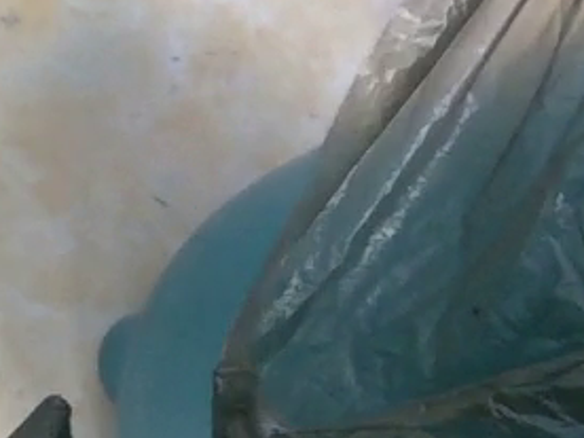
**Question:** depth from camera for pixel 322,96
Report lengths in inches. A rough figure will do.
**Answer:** 16 inches

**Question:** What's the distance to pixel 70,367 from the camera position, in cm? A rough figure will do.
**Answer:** 31 centimeters

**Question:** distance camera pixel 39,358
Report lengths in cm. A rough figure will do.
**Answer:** 30 centimeters

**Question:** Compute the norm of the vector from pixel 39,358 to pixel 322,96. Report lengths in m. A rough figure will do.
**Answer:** 0.17 meters

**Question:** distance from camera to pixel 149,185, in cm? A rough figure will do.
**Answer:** 34 centimeters

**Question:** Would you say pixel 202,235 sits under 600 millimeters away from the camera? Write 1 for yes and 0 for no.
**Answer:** 1

